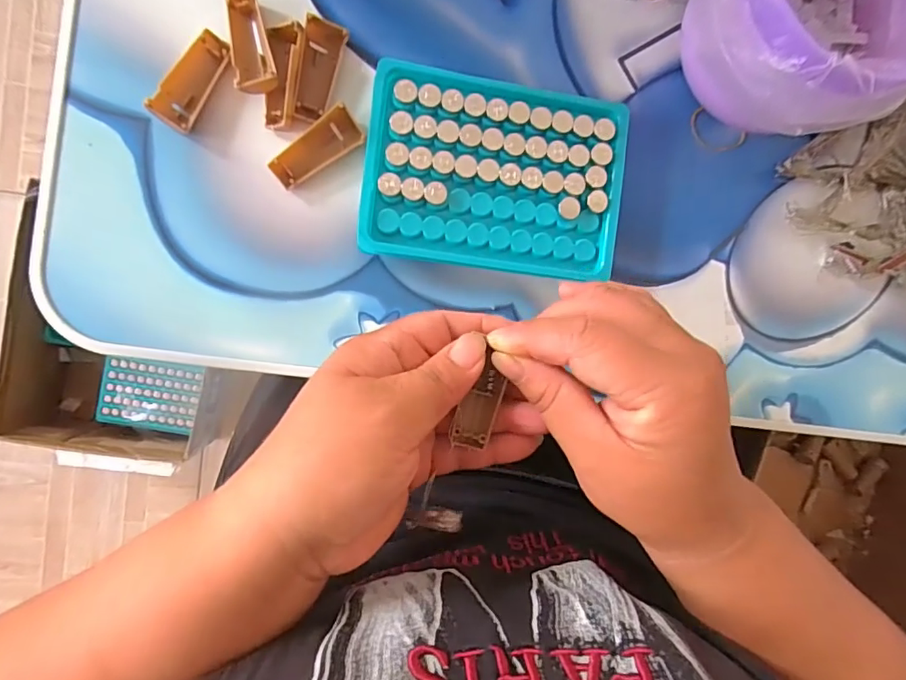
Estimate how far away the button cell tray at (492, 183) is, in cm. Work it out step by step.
Edge pixels: (365, 154), (622, 188)
Physical span: about 13.6 cm
Span in the image = sqrt((622 - 365)^2 + (188 - 154)^2) = 259 px
Focal length: about 520 px
Distance from the camera = focal length * physical span / span in the image = 520 * 13.6 / 259 = 27.3 cm
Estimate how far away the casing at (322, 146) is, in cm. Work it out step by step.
Edge pixels: (280, 183), (354, 119)
Physical span: about 5.0 cm
Span in the image = sqrt((354 - 280)^2 + (183 - 119)^2) = 98 px
Distance from the camera = focal length * physical span / span in the image = 520 * 5.0 / 98 = 26.5 cm
